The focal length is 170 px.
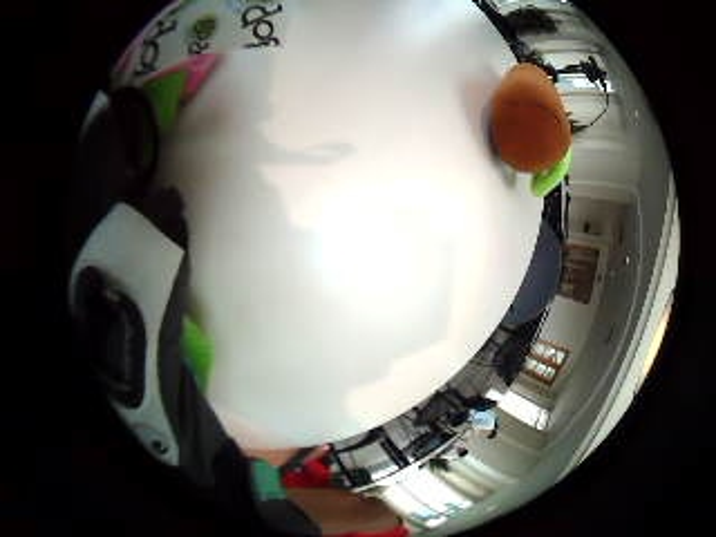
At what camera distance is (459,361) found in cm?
15.6

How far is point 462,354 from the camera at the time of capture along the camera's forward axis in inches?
6.12

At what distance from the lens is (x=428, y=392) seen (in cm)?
14.0
